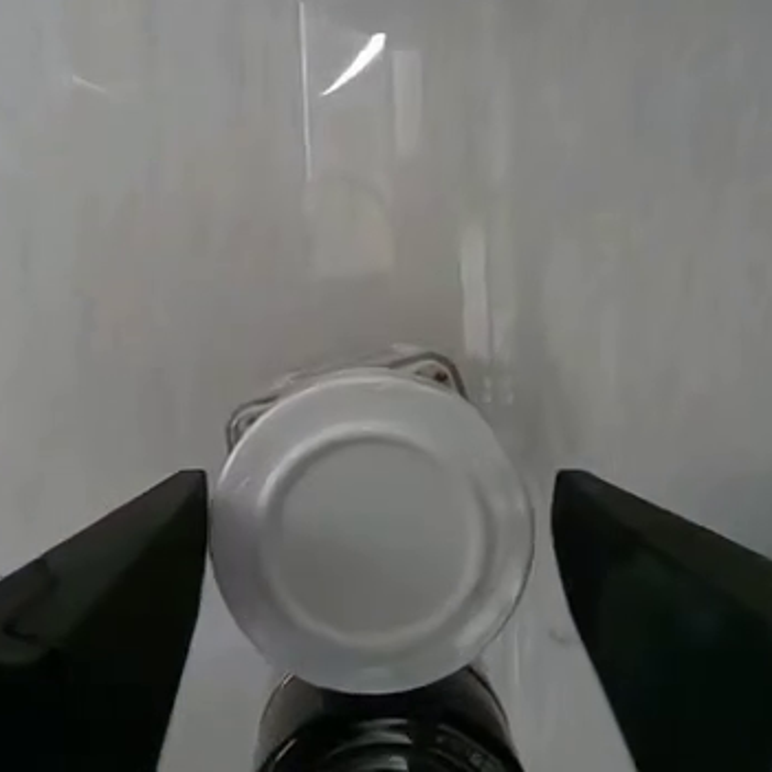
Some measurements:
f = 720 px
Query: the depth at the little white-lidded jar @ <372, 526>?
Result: Approximately 3.9 inches
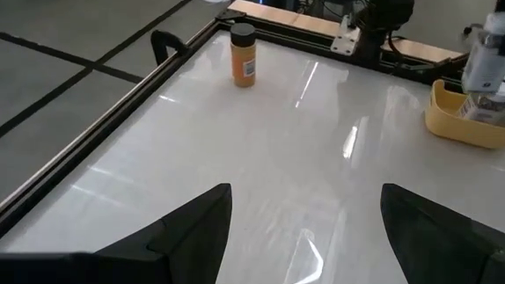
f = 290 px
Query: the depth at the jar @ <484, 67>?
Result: Approximately 15.7 inches
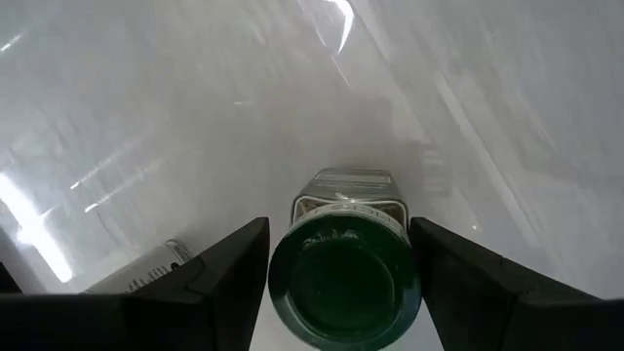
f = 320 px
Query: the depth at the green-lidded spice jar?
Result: Approximately 3.5 inches
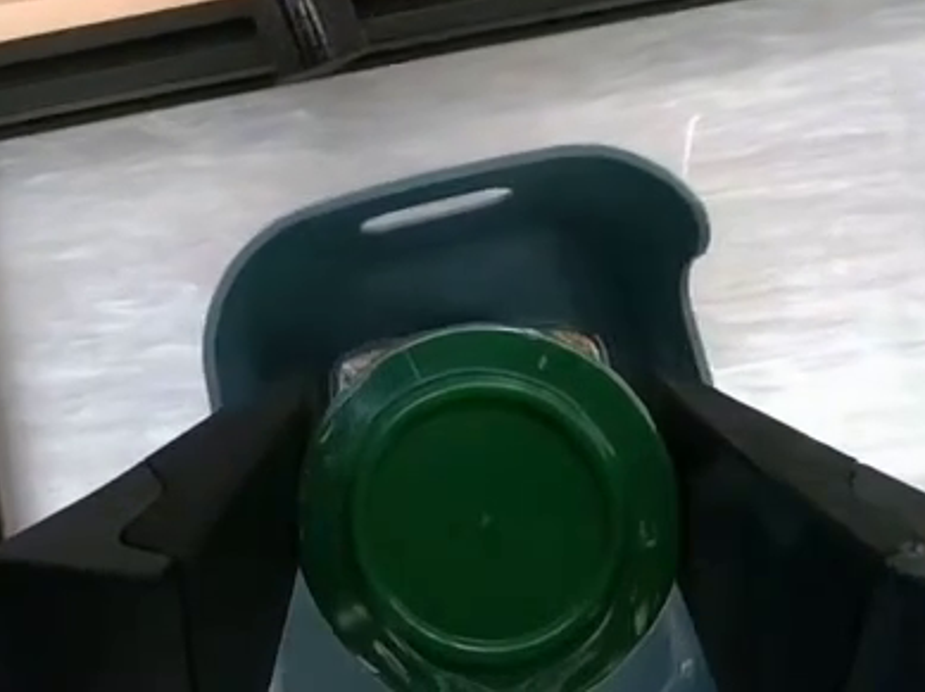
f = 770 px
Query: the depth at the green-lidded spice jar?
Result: Approximately 3.2 inches
